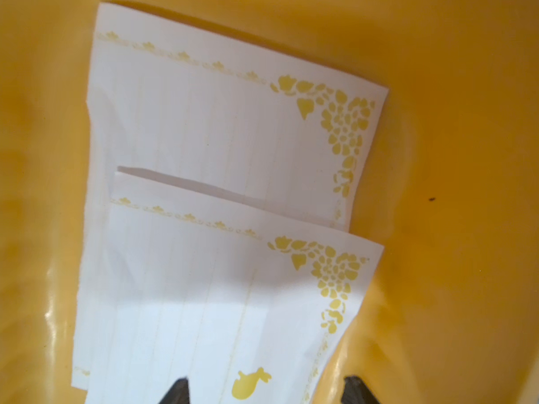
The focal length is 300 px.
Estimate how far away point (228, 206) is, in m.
0.11
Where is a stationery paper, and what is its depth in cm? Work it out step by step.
Location: (235, 288)
Edges: (98, 328), (315, 386)
Span in pixels = √((315 - 98)² + (386 - 328)²) = 225 px
Actual span ≈ 9.4 cm
Depth = focal length · actual span / span in pixels = 300 · 9.4 / 225 = 12.5 cm
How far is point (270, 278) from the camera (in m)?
0.12
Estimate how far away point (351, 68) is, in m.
0.10
